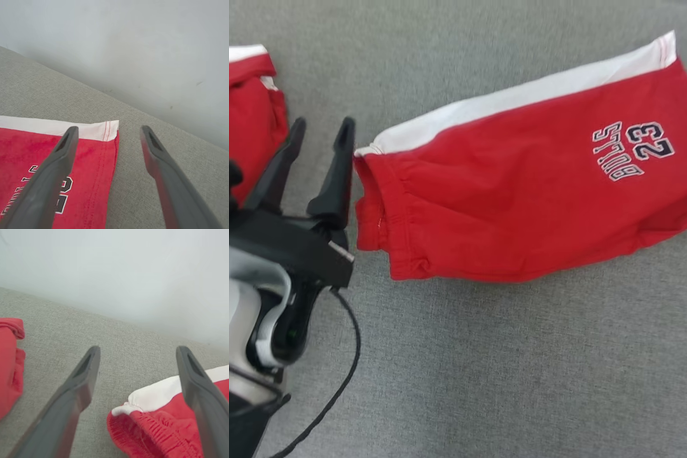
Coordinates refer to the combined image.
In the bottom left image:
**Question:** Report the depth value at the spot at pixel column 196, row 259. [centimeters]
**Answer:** Around 38 cm

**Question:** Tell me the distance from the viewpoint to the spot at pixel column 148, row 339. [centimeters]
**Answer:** Around 30 cm

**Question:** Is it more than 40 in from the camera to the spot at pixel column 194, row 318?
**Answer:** No

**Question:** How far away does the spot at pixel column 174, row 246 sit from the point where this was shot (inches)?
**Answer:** Around 14 in

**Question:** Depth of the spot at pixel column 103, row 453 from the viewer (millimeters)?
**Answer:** Around 161 mm

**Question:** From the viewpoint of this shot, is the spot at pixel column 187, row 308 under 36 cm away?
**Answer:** No

